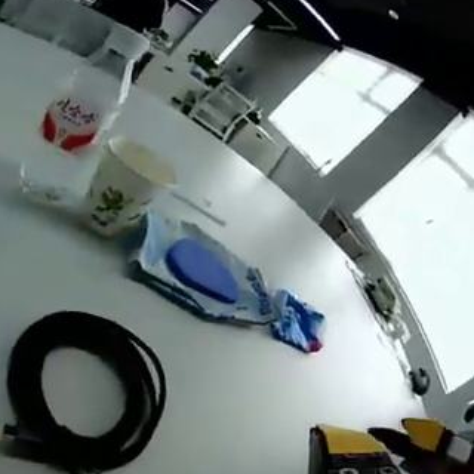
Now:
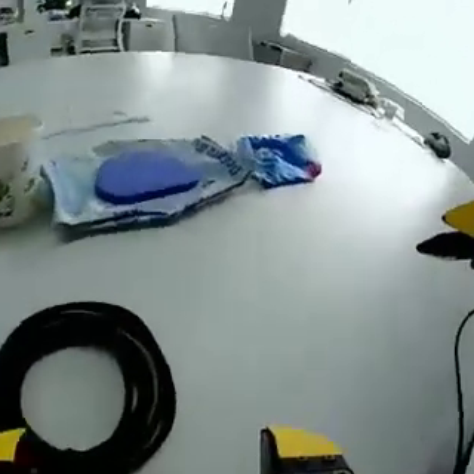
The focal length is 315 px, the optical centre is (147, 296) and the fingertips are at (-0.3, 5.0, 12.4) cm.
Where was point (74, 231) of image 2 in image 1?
[140, 275]
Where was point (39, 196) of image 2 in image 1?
[132, 228]
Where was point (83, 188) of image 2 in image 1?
[160, 247]
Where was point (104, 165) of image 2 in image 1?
[182, 240]
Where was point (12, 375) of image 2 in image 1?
[42, 344]
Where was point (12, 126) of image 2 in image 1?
[154, 165]
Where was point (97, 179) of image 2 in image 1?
[171, 247]
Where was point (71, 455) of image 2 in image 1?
[64, 432]
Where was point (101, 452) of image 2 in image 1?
[84, 441]
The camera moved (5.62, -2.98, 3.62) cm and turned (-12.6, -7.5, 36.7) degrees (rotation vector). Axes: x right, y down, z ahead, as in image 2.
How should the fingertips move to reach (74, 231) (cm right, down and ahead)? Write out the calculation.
Same point in image 1: (140, 275)
Lens distortion: small
Without the rotation = (140, 275) rotated by (12.6, 7.5, -36.7) degrees = (145, 204)
Shift in x = 145 - 74 = 71 px
Pixels from centre = 145 - 147 = -2 px
Depth = (focal length × move right - pixels from centre × move ahead) / shift = (315 × 5.62 - (-2) × 3.62) / 71 = (1770.3 - (-7.24)) / 71 = 1777.54 / 71 = 25.0 cm
Right of the camera ≈ -6.0 cm
Down from the camera ≈ -5.3 cm
From the fingertips = (right, down, depth) - fingertips = (-6.0, -5.3, 25.0) - (-0.3, 5.0, 12.4) = (-5.7, -10.3, 12.6) cm
Is that point where the fingertips would close? no
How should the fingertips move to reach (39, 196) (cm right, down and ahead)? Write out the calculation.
Same point in image 1: (132, 228)
Lens distortion: too large to triangulate
Estimated depth ≈ 25.3 cm
Right of the camera ≈ -9.4 cm
Down from the camera ≈ -8.7 cm
From the fingertips = (right, down, depth) - fingertips = (-9.4, -8.7, 25.3) - (-0.3, 5.0, 12.4) = (-9.1, -13.7, 12.9) cm
Is that point where the fingertips would close? no
